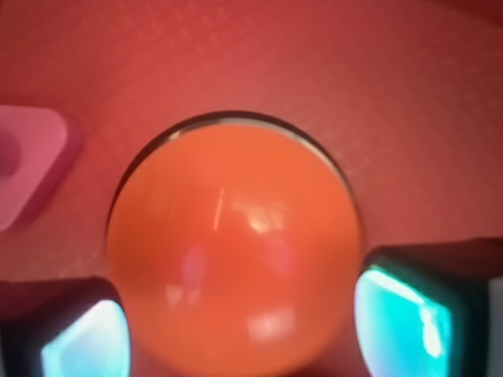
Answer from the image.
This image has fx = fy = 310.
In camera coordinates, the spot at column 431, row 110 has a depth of 120 millimetres.
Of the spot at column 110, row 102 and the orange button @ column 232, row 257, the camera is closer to the orange button @ column 232, row 257.
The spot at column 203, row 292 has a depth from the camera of 82 millimetres.
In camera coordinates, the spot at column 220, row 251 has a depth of 82 millimetres.
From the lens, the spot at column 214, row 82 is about 116 millimetres away.
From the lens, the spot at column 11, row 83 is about 112 millimetres away.
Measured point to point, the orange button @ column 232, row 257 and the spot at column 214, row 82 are 67 millimetres apart.
